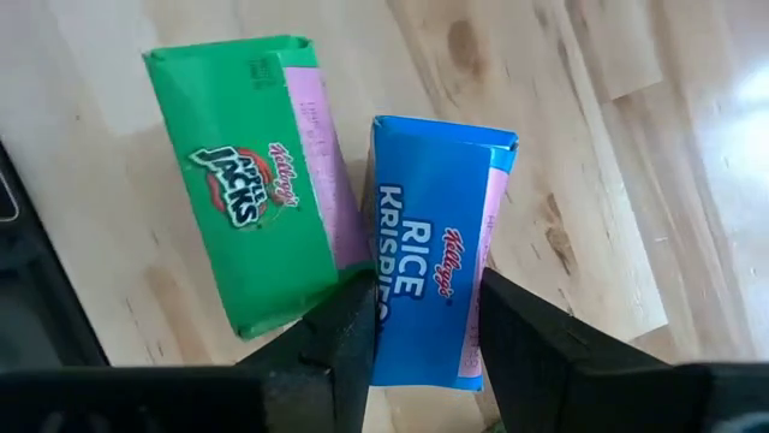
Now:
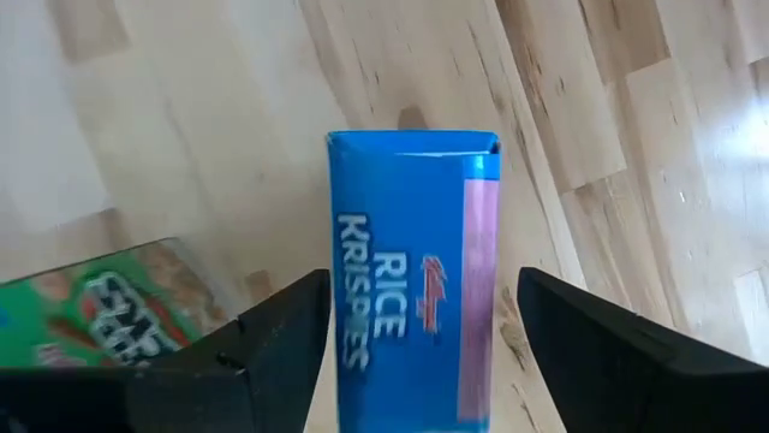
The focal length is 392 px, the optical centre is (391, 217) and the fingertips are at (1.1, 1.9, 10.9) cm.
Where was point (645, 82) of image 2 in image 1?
[680, 3]
